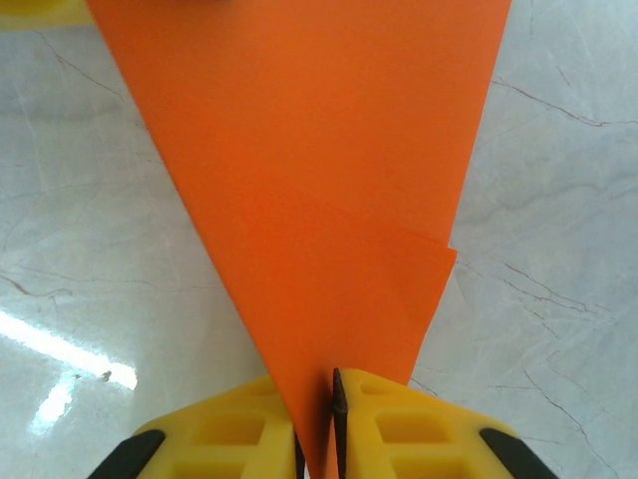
Prompt: How far is the paper plane located at (319, 151) from the end effector fingertips (cm)? Roughly is fine. Format: JSON
Response: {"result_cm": 6}

